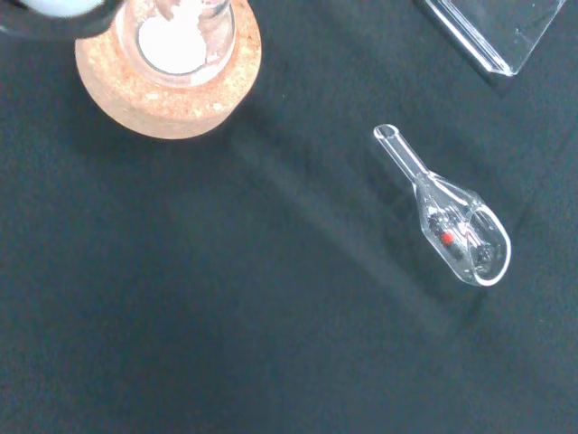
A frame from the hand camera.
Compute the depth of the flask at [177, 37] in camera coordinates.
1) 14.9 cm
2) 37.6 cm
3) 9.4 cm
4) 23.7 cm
4)
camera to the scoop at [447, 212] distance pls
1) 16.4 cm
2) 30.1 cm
2)
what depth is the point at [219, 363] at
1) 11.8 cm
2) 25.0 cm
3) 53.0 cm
2)
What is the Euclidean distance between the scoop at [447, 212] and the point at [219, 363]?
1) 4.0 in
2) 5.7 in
2)
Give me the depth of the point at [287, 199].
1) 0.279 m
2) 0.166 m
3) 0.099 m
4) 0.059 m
1)
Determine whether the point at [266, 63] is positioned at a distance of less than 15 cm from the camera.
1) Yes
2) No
2)
